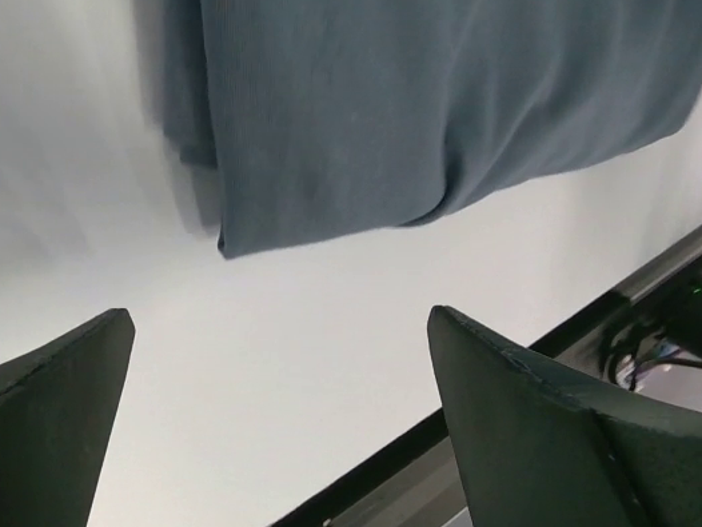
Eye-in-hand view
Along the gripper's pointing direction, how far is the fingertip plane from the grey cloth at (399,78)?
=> Approx. 6.9 cm.
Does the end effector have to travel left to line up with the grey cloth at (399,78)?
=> No.
